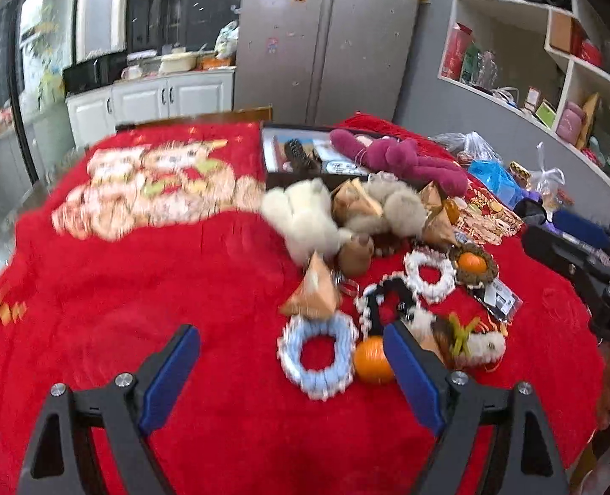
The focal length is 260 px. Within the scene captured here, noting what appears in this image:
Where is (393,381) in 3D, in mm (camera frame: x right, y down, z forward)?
(73, 108, 183)

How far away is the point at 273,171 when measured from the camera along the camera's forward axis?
0.32 m

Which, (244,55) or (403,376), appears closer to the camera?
(403,376)

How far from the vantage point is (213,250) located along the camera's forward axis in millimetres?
260

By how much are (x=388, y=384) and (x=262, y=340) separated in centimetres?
10.8

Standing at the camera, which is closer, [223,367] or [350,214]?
[223,367]

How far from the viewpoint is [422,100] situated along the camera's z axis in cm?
113.0

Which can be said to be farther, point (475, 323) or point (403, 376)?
point (475, 323)

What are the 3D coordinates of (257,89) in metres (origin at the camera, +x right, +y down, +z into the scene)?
(-0.232, -0.816, 1.144)

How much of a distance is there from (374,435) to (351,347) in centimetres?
7.3

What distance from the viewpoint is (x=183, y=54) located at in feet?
4.13

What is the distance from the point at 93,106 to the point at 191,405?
6.954 ft

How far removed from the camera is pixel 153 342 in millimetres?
174

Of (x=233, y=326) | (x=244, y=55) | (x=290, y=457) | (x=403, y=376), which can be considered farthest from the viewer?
(x=244, y=55)

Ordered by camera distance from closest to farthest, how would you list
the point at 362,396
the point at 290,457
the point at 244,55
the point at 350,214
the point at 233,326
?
the point at 290,457
the point at 362,396
the point at 233,326
the point at 350,214
the point at 244,55

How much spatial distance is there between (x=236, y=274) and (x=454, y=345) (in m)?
0.20

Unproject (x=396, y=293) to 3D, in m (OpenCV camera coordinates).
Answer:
(0.092, 0.045, 0.246)

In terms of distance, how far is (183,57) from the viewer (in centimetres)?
126.0

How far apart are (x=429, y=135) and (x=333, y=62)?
0.62 meters

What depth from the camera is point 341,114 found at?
1304 mm

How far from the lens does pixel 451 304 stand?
0.25 meters

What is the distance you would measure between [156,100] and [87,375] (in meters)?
1.84

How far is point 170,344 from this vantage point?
0.09 meters
